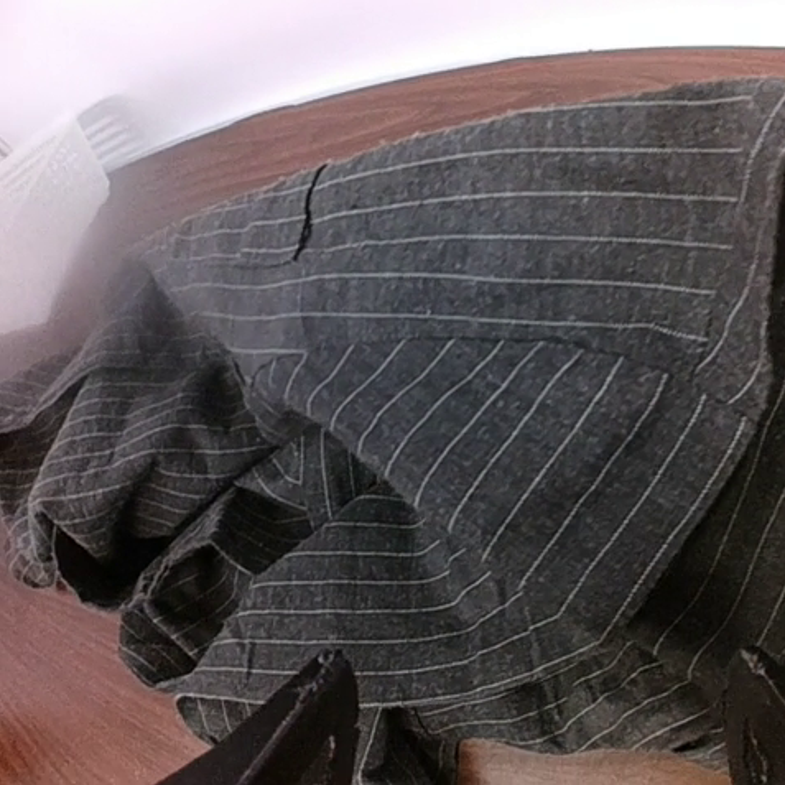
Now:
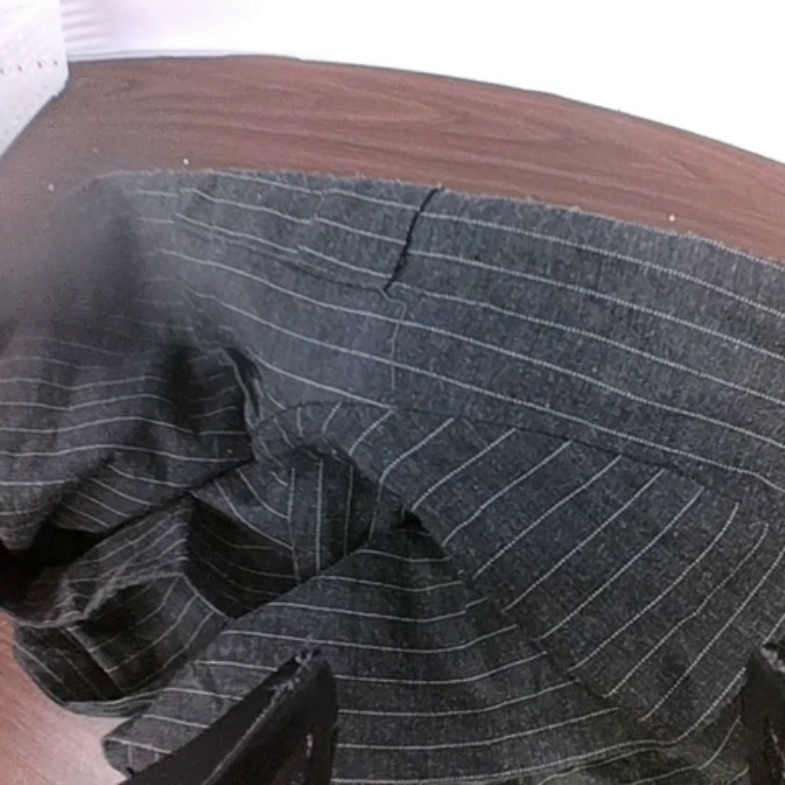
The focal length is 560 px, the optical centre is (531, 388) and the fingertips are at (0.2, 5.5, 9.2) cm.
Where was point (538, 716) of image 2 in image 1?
[505, 628]
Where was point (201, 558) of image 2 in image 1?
[236, 531]
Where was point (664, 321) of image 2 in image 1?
[505, 199]
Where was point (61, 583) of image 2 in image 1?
[139, 579]
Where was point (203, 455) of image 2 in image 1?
[233, 446]
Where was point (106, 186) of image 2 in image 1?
[130, 258]
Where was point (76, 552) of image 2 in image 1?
[154, 555]
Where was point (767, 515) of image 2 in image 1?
[667, 366]
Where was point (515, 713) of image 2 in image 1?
[487, 628]
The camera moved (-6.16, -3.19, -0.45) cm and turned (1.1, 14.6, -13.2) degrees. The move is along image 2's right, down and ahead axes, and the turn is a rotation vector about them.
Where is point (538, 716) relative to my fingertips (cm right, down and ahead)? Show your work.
Match in image 1: (505, 628)
Lens distortion: noticeable, but triangulation still works here
With the camera's turn undone = (505, 628) rotated by (-1.1, -14.6, 13.2) degrees = (297, 625)
Disparity in x = 297 - 538 = -241 px
Pixels from centre = 297 - 531 = -234 px
Depth = (focal length · move right - pixels from centre · move ahead) / disparity = (560 · (-6.16) - (-234) · (-0.45)) / (-241) = (-3449.6 - 105.3) / (-241) = -3554.9 / (-241) = 14.8 cm
Right of the camera ≈ 0.2 cm
Down from the camera ≈ 9.8 cm
Offset = (right, down, depth) - fingertips = (0.2, 9.8, 14.8) - (0.2, 5.5, 9.2) = (0.0, 4.3, 5.6) cm
Would closing now pinch that exact spot? no
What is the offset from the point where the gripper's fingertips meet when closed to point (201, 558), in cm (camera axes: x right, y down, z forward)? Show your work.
Match in image 1: (236, 531)
Lens distortion: noticeable, but triangulation still works here
With the camera's turn undone = (236, 531) rotated by (-1.1, -14.6, 13.2) degrees = (-15, 468)
Disparity in x = -15 - 201 = -216 px
Pixels from centre = -15 - 531 = -546 px
Depth = (focal length · move right - pixels from centre · move ahead) / disparity = (560 · (-6.16) - (-546) · (-0.45)) / (-216) = (-3449.6 - 245.7) / (-216) = -3695.3 / (-216) = 17.1 cm
Right of the camera ≈ -11.9 cm
Down from the camera ≈ 6.1 cm
Offset = (right, down, depth) - fingertips = (-11.9, 6.1, 17.1) - (0.2, 5.5, 9.2) = (-12.1, 0.6, 7.9) cm
Would closing now pinch that exact spot? no
